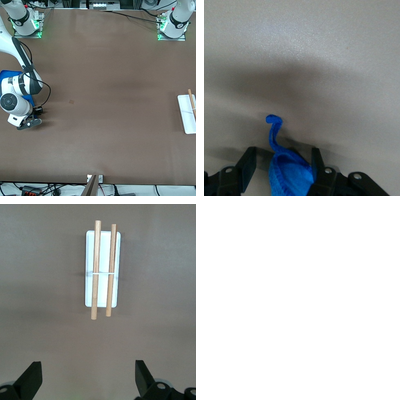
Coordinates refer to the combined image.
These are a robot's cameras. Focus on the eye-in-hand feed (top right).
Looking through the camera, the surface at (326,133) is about 6.0 inches away.
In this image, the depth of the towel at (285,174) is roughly 5.4 inches.
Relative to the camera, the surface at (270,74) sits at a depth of 5.4 inches.
